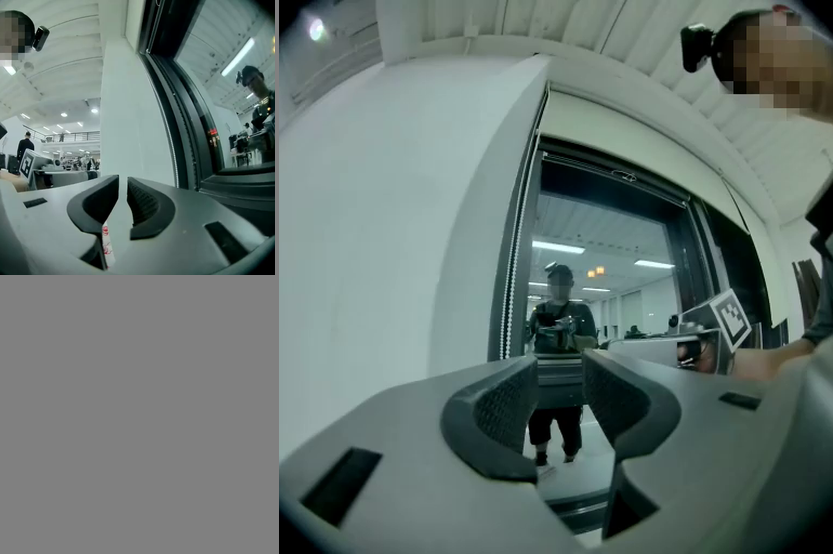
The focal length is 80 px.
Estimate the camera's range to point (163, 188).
The depth is 7.3 cm.

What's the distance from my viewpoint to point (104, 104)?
I'd say 29.7 cm.

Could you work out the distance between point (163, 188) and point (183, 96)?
About 35.3 cm apart.

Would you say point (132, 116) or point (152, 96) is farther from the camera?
Point (152, 96) sits farther back.

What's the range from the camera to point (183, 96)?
Estimated at 30.2 cm.

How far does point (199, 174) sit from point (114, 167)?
approx 27.1 cm

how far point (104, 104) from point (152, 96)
21.0 cm or so.

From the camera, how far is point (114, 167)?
I'd say 24.4 cm.

